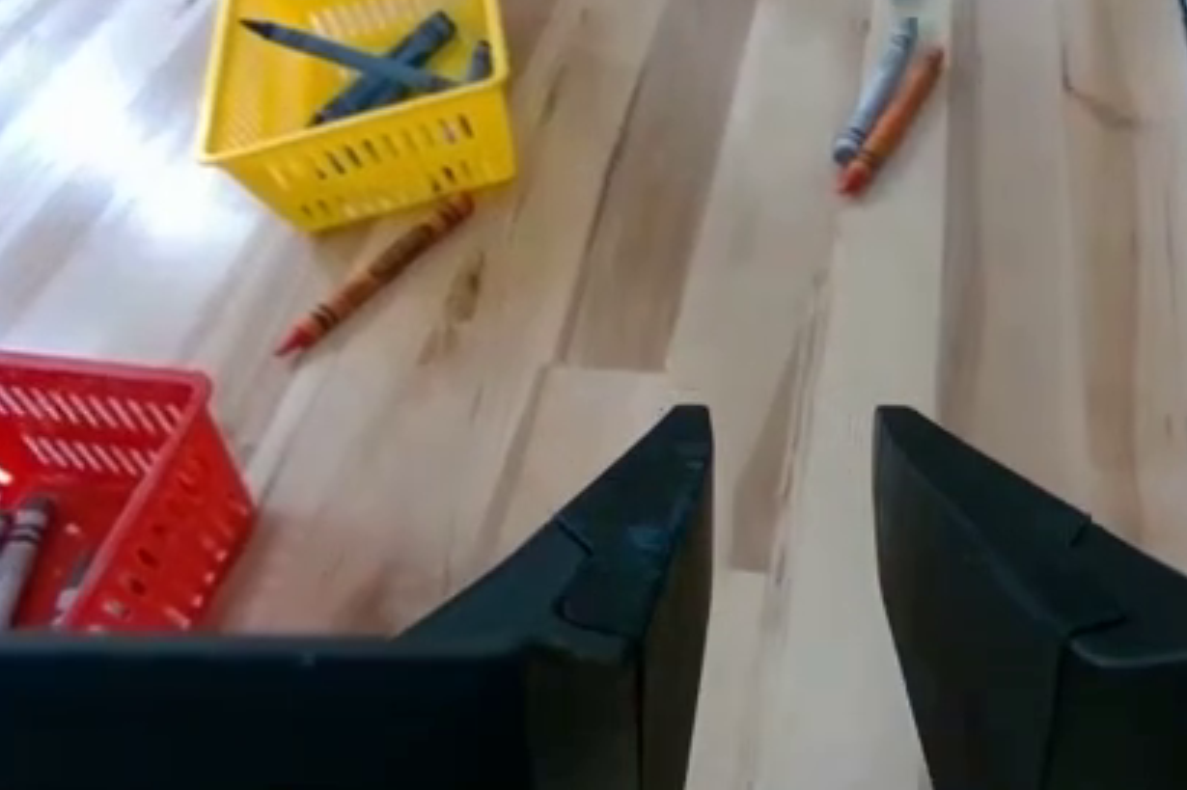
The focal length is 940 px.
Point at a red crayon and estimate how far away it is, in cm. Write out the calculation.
Pixel: (377, 276)
Endpoints: (280, 354), (470, 194)
Size in the image = √((470 - 280)² + (354 - 194)²) = 248 px
Real size ≈ 9.2 cm
Depth = focal length · real size / size in the image = 940 · 9.2 / 248 = 34.9 cm
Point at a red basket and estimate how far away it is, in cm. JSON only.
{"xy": [1, 528], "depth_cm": 29.6}
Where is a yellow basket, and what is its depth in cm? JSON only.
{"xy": [366, 53], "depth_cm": 40.3}
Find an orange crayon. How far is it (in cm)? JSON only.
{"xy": [910, 108], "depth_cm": 37.1}
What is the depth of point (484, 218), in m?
0.370
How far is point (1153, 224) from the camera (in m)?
0.325
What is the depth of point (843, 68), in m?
0.400
